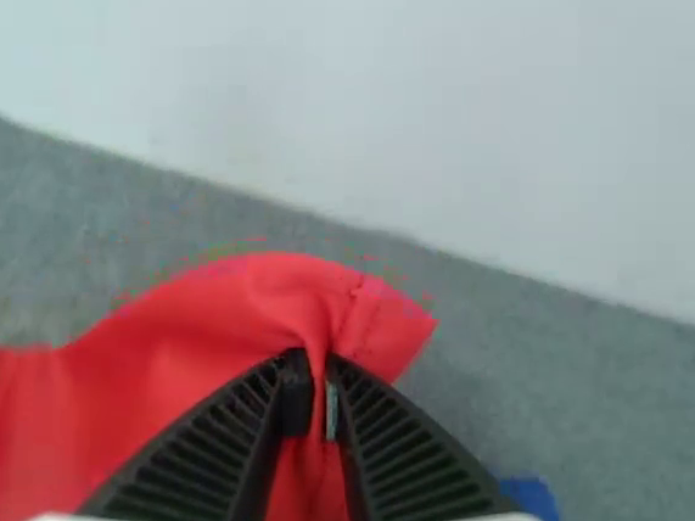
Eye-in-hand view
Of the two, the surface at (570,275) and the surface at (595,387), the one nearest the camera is the surface at (595,387).
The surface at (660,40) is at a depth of 0.427 m.
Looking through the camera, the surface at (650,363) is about 0.557 m away.
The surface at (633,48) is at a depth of 0.434 m.
